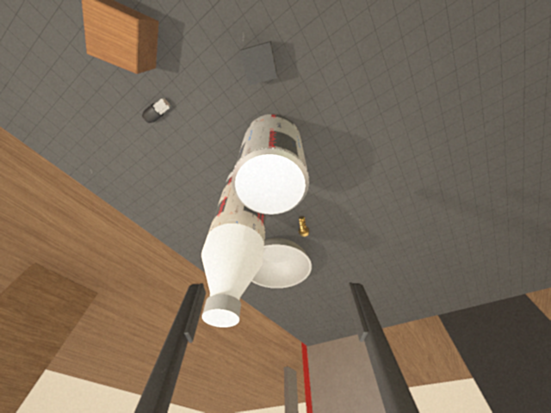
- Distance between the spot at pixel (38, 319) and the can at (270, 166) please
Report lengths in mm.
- 2182 millimeters
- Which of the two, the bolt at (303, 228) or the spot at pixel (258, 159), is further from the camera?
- the bolt at (303, 228)
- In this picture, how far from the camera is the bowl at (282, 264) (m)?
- 0.448 meters
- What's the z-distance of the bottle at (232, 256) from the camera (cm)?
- 20.6 centimeters
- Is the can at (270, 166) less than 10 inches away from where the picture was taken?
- yes
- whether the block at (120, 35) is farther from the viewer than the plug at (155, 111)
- no
